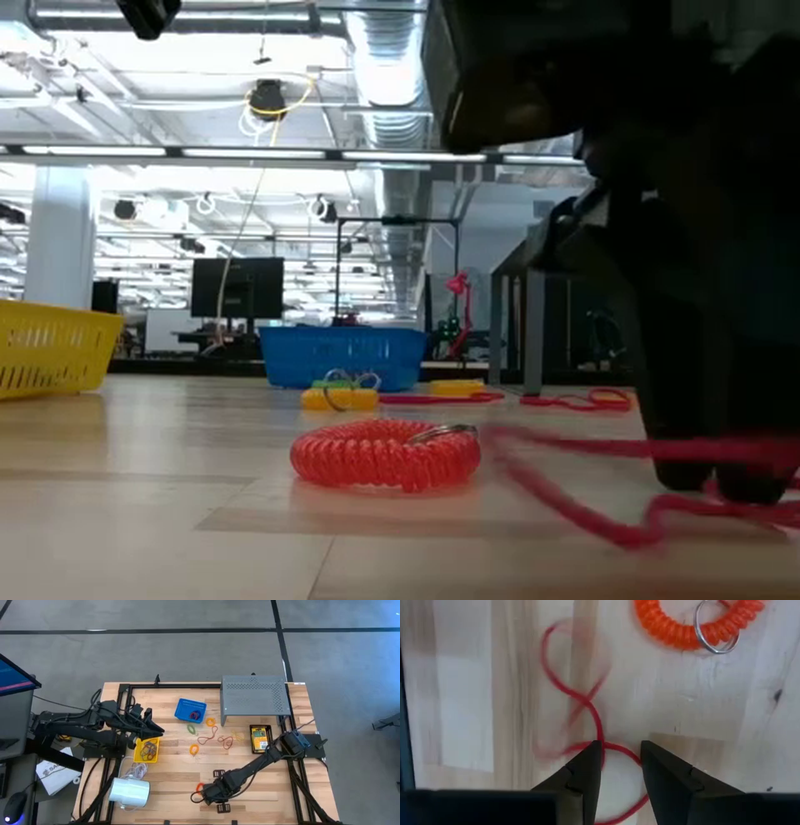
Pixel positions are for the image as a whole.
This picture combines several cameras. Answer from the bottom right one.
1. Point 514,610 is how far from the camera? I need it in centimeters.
Approximately 10.1 centimeters.
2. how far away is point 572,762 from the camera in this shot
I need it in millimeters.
Approximately 78 millimeters.
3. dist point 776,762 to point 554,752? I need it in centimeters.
Approximately 11.0 centimeters.
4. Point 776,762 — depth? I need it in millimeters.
Approximately 97 millimeters.
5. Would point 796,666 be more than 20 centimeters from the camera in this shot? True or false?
False.
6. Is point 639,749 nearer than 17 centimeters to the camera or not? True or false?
True.
